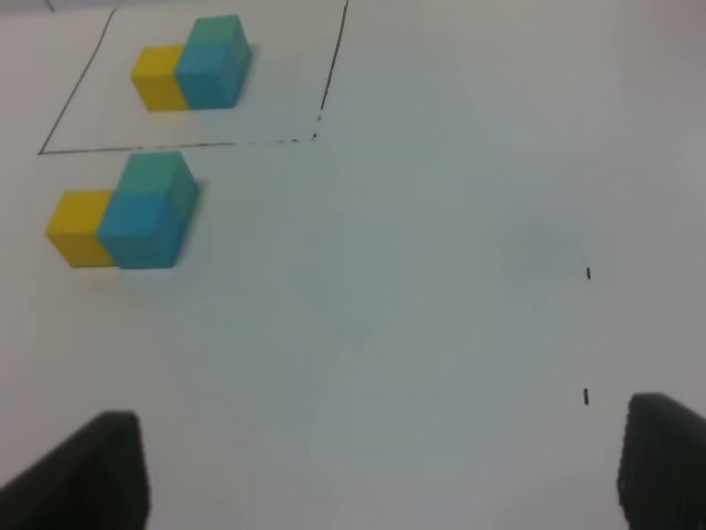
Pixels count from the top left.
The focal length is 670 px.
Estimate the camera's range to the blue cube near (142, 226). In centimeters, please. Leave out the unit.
46.6
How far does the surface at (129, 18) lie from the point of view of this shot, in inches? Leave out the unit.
28.1
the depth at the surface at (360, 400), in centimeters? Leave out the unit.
40.4
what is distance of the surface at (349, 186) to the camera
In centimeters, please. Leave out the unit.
51.5
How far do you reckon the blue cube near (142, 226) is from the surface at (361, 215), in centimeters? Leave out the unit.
15.4
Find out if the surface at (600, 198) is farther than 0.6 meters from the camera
No.
